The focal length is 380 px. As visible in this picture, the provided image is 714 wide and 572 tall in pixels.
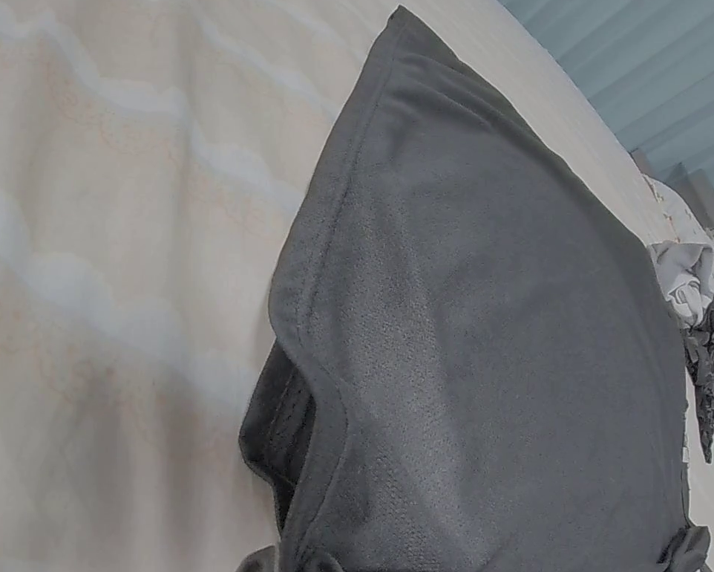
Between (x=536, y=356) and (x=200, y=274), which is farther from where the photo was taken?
(x=536, y=356)

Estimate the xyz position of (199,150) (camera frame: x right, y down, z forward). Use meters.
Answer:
(-0.057, -0.053, 0.136)

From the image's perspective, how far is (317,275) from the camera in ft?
0.459

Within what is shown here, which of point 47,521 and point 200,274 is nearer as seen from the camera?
point 47,521

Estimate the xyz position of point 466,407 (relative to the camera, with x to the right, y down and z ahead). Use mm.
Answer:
(49, 51, 162)

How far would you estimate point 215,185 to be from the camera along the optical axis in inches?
5.27

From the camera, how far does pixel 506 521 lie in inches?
5.95

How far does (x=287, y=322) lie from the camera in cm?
12.5

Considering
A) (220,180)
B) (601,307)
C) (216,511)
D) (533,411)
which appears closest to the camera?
(216,511)

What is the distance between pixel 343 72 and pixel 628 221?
2.130 ft

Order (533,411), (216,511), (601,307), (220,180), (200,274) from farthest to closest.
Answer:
(601,307), (533,411), (220,180), (200,274), (216,511)

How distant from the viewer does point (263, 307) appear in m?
0.124

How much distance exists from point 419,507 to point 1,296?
149 millimetres

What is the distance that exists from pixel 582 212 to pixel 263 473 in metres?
0.411

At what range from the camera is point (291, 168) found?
162 mm

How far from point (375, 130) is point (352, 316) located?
115 millimetres

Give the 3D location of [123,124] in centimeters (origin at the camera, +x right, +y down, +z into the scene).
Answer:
(-8.0, -6.1, 12.0)

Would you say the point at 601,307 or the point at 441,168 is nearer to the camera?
the point at 441,168

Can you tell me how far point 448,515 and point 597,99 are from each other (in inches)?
73.19

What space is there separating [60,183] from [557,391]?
10.27 inches

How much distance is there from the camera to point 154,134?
0.412 feet

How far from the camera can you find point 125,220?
0.348 ft

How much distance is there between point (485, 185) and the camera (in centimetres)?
26.2
